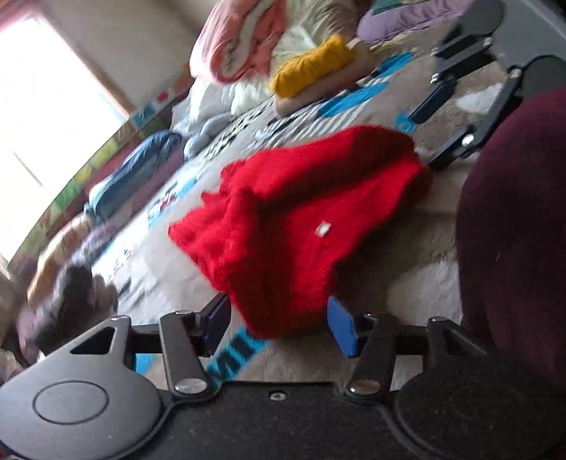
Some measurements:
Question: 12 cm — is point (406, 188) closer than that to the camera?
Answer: No.

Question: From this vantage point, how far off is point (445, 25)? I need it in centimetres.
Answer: It's roughly 47.8 cm from the lens.

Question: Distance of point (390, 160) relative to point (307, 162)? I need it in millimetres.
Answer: ~75 mm

